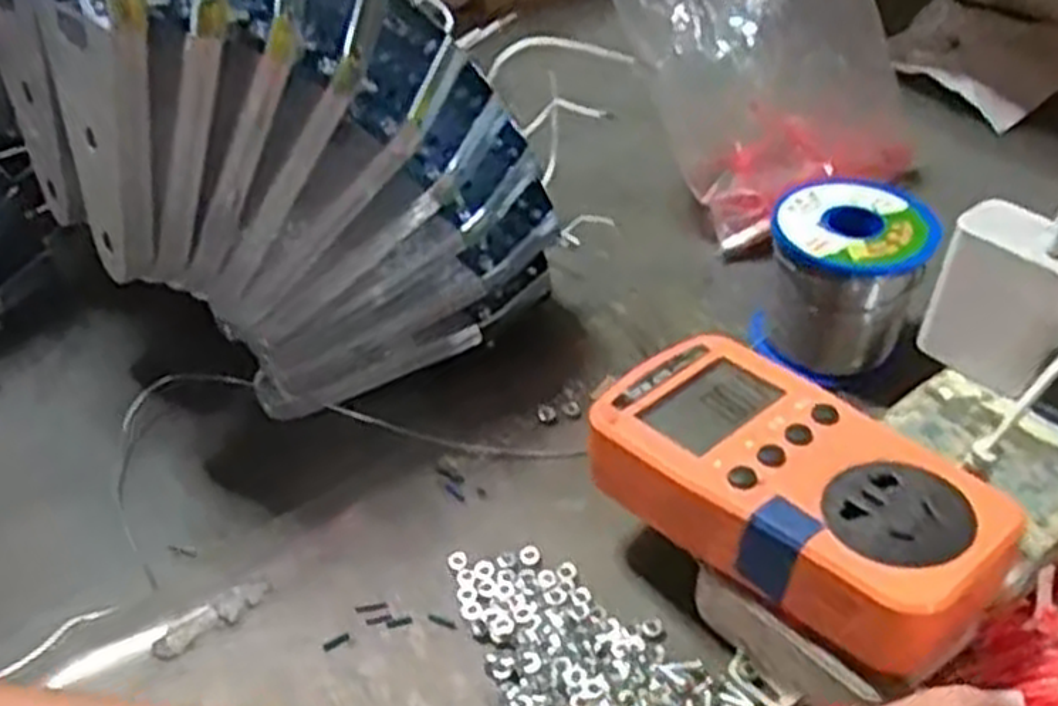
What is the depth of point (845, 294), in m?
0.409
